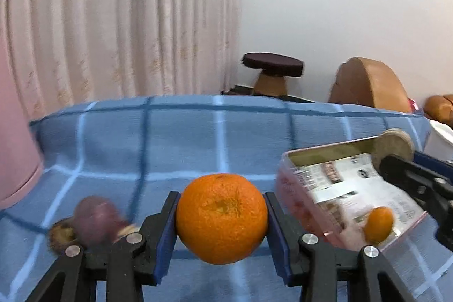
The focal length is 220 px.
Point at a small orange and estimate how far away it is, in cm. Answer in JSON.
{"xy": [222, 212], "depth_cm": 8.8}
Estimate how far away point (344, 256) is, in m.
0.07
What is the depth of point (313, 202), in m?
0.17
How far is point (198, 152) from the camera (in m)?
0.28
